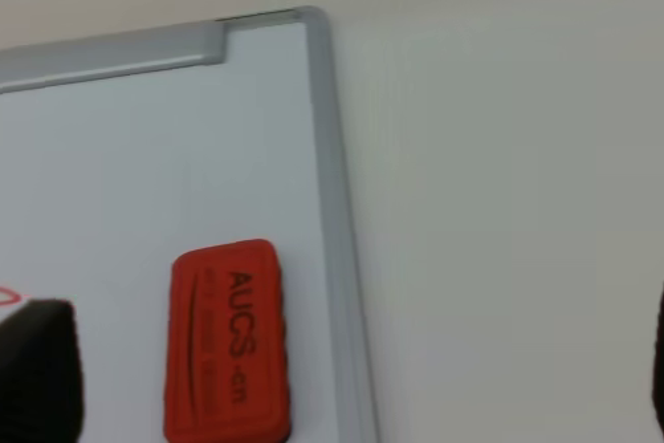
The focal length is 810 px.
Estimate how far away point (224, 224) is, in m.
0.47
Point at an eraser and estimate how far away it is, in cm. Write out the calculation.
Location: (225, 376)
Edges: (168, 341), (284, 341)
Apparent size = 284 - 168 = 116 px
Real size ≈ 5.6 cm
Distance = focal length · real size / apparent size = 810 · 5.6 / 116 = 39.1 cm
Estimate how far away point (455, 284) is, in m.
0.43
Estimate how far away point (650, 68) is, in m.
0.54
